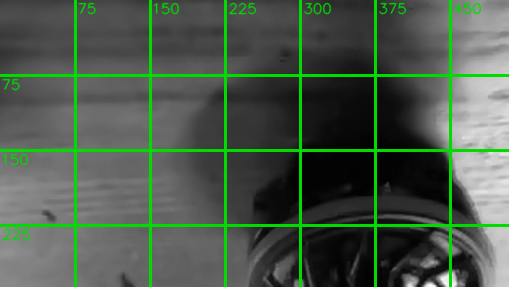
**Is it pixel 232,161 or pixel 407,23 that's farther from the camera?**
pixel 232,161

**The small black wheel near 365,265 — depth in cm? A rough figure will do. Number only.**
10

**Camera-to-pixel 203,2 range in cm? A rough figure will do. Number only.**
9

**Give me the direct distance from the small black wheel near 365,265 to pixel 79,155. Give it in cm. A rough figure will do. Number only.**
6

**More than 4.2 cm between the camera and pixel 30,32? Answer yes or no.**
Yes.

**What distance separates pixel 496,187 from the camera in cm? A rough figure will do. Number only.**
11

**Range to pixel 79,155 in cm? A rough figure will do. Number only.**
11

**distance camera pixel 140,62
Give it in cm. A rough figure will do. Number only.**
10

